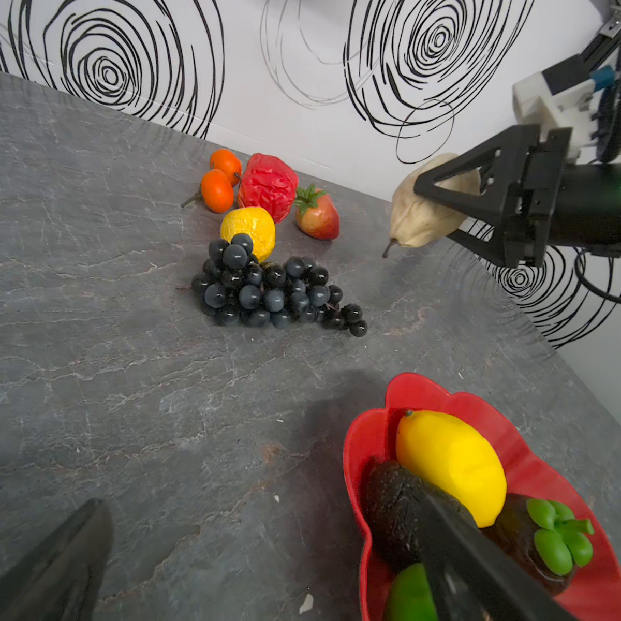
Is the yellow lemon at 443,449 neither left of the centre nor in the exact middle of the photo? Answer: yes
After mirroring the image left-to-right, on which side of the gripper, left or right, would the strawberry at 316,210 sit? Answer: left
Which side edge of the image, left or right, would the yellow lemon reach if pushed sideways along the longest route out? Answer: left
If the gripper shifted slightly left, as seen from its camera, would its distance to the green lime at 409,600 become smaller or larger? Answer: larger
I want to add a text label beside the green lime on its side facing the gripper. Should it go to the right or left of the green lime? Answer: left
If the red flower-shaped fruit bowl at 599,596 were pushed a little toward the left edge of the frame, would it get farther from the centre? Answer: no
